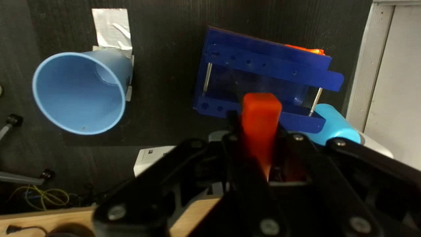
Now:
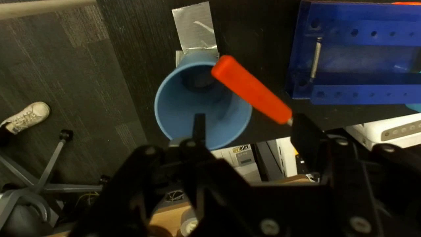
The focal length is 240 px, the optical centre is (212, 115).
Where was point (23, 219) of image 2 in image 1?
out of view
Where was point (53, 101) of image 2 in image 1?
[7, 82]
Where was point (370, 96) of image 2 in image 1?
hidden
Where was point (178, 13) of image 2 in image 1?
[97, 13]
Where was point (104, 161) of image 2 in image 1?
[50, 154]
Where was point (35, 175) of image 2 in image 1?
out of view
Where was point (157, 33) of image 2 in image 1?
[77, 26]
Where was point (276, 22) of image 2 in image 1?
[186, 39]
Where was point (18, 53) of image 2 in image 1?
out of view
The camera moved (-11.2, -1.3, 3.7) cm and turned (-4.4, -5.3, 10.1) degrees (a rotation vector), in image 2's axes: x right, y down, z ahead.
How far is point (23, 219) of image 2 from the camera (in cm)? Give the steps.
Match in image 1: out of view, so can't triangulate
Depth ≈ 109.7 cm
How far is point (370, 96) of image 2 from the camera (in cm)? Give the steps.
Match in image 1: hidden, so can't triangulate
Depth ≈ 28.7 cm
